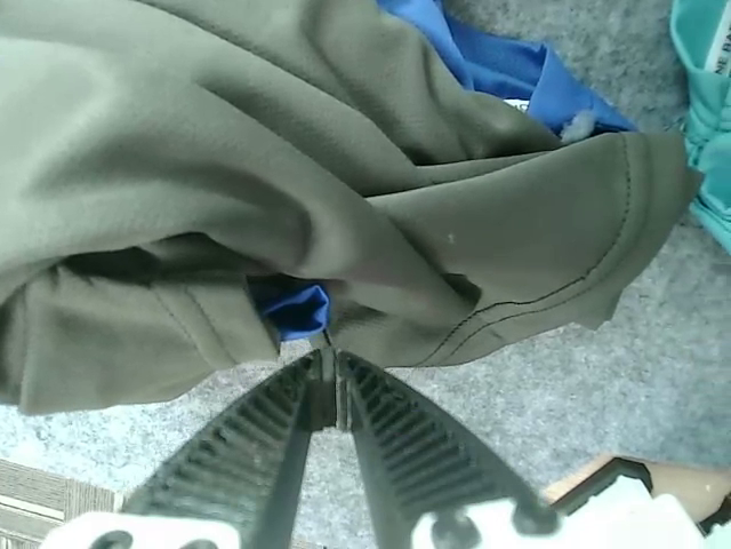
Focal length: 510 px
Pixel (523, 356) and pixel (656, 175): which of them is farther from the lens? Pixel (523, 356).
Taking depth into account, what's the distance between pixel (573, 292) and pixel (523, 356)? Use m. 0.058 meters.
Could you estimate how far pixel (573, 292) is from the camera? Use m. 0.167 meters.
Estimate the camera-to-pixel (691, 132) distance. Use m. 0.184 meters.
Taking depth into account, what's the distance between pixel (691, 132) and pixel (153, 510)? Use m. 0.202 meters.
